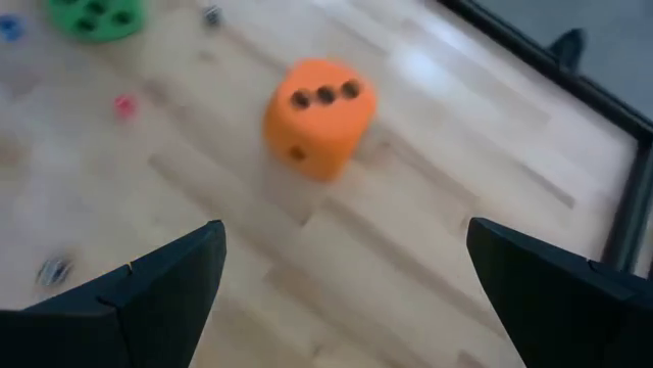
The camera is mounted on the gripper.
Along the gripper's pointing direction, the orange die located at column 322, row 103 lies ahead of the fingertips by 7 inches.
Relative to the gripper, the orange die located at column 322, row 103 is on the left.
